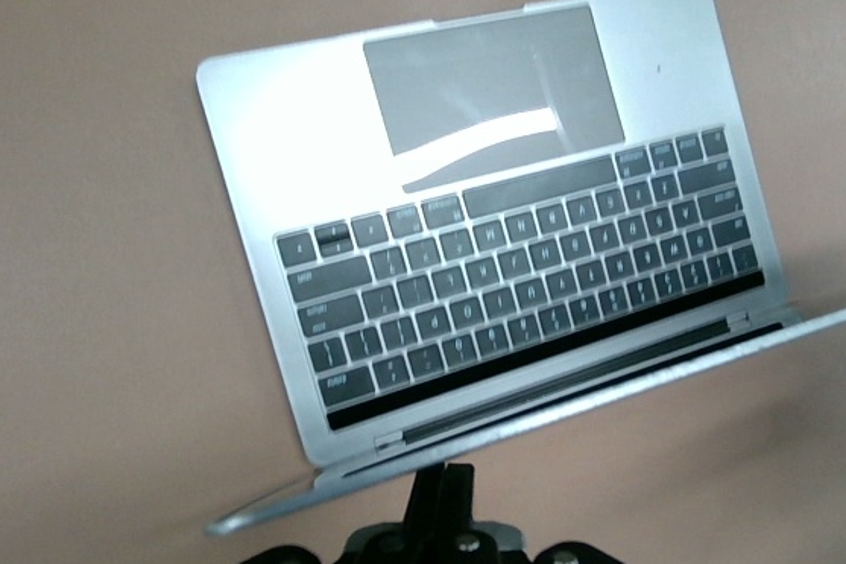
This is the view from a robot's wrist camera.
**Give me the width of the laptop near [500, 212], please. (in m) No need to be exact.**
About 0.30 metres, judging by the image.

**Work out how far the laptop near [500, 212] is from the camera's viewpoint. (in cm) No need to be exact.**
33 centimetres from the camera.

